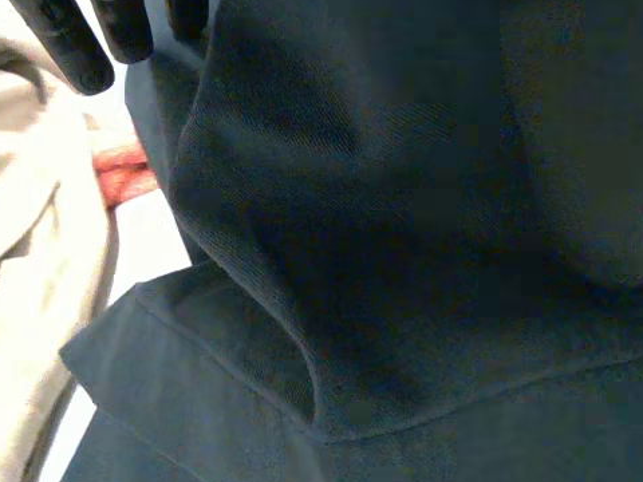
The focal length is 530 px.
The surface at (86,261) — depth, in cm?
The camera is 28.5cm from the surface at (86,261).
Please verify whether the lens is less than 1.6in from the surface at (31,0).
nope
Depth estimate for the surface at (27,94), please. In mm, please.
Estimated at 313mm.
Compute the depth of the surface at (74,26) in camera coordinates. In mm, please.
It's 103mm away.
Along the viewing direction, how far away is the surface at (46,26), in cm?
It's about 9.9cm away.
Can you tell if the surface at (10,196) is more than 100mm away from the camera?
yep
